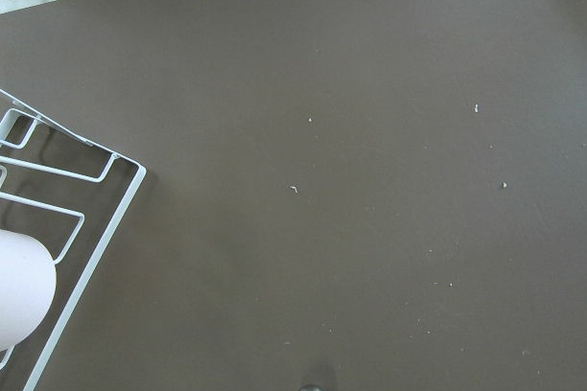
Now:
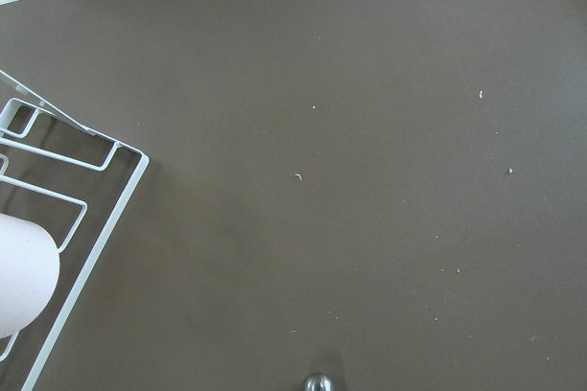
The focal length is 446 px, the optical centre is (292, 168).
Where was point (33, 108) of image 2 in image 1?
[31, 118]
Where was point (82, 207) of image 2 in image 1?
[80, 218]
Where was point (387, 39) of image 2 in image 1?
[383, 52]
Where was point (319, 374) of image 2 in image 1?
[312, 386]
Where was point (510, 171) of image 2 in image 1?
[504, 185]
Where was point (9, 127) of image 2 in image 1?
[7, 137]
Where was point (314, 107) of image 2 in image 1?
[310, 120]
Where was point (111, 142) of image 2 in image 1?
[109, 153]
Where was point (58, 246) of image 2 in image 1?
[55, 258]
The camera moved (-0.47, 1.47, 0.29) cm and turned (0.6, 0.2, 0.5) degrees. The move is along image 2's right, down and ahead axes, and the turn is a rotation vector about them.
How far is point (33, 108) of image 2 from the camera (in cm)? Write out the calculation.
Match in image 1: (31, 118)
Lens distortion: small
Corrected for the turn = (31, 118) rotated by (-0.6, -0.2, -0.5) degrees = (29, 125)
Parallax in y = 125 - 108 = 17 px
Pixels from centre = 125 - 168 = -43 px
Depth = (focal length * move down - pixels from centre * move ahead) / parallax = (446 * 1.47 - (-43) * 0.29) / 17 = (655.62 - (-12.47)) / 17 = 668.09 / 17 = 39.3 cm
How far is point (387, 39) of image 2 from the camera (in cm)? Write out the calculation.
Match in image 1: (383, 52)
Lens distortion: small
Corrected for the turn = (383, 52) rotated by (-0.6, -0.2, -0.5) degrees = (380, 56)
Parallax in y = 56 - 39 = 17 px
Pixels from centre = 56 - 168 = -112 px
Depth = (focal length * move down - pixels from centre * move ahead) / parallax = (446 * 1.47 - (-112) * 0.29) / 17 = (655.62 - (-32.48)) / 17 = 688.1 / 17 = 40.5 cm
